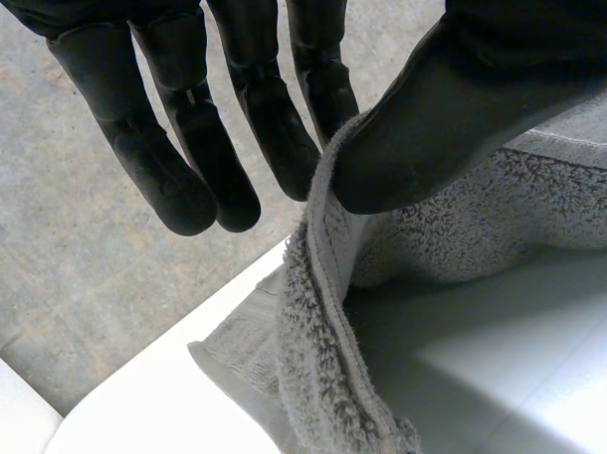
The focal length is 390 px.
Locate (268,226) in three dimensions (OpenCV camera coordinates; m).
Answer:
(-0.061, -0.002, 0.675)

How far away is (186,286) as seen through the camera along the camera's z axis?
25.22 inches

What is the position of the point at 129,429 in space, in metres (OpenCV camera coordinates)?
(-0.179, 0.210, 0.394)

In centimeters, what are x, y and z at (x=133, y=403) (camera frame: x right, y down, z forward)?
(-19.9, 20.8, 45.0)

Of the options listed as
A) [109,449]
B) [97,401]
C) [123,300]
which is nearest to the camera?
[109,449]

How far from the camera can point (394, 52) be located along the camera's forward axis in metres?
0.725

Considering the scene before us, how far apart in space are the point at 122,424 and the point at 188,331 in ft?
0.535

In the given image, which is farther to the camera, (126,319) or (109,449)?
(126,319)

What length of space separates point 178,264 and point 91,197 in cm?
16.8

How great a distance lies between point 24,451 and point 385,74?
79.1 centimetres

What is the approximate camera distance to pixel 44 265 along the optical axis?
1.901 ft

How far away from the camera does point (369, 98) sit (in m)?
0.718

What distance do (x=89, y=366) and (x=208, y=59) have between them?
0.526 meters

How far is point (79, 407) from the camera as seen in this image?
1.862 ft

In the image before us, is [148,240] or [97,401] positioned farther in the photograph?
[148,240]

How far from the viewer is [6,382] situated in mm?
531

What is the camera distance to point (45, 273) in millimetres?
580

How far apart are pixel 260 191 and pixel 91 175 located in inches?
10.33

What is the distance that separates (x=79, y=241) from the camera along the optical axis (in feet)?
1.940

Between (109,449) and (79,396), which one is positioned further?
(79,396)

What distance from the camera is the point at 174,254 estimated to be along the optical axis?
633mm

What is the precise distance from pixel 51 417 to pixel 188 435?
38.1cm

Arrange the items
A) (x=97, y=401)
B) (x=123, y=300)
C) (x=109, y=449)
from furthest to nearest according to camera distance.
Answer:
(x=123, y=300), (x=97, y=401), (x=109, y=449)
